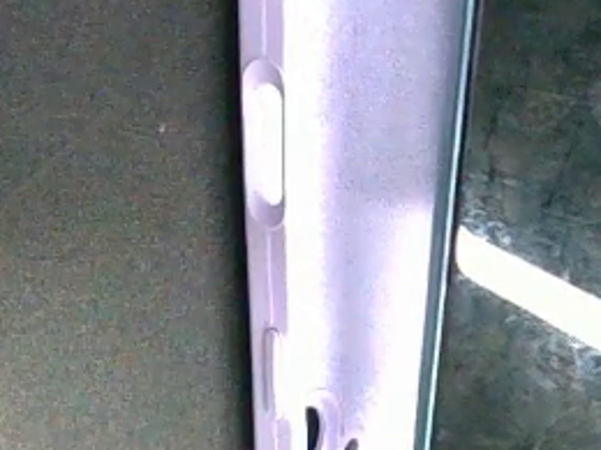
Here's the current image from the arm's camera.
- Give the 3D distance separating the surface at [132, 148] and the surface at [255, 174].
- approx 2.3 centimetres
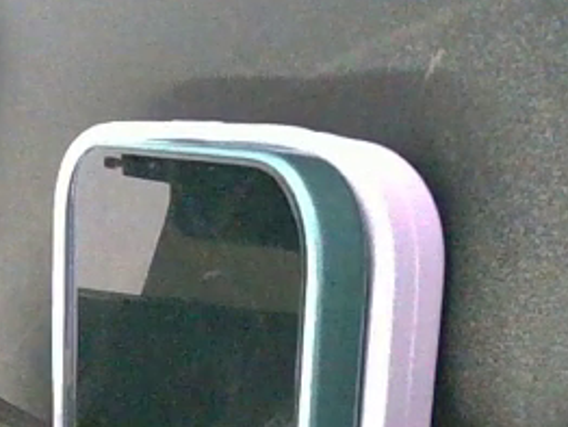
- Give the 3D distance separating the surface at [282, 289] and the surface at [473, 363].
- approx 2.4 centimetres
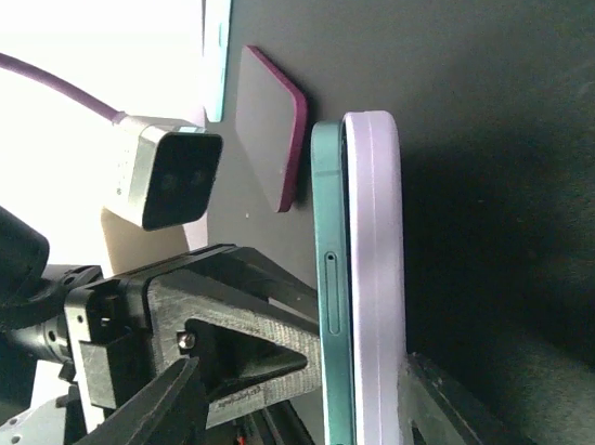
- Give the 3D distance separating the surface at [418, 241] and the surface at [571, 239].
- approx 5.4 centimetres
